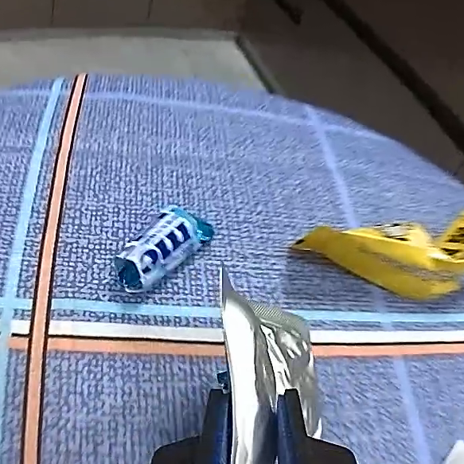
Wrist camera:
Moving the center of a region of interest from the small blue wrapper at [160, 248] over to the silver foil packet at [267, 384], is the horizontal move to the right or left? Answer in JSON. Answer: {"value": "right"}
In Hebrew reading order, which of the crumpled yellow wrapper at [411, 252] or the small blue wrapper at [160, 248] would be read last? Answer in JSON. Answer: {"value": "the small blue wrapper"}
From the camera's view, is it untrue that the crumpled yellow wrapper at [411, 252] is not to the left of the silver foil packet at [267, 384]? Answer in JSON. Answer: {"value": "no"}
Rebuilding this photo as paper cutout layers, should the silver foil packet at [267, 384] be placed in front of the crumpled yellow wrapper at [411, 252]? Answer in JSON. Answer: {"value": "yes"}
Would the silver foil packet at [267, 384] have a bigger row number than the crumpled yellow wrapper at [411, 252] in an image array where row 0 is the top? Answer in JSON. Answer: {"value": "yes"}
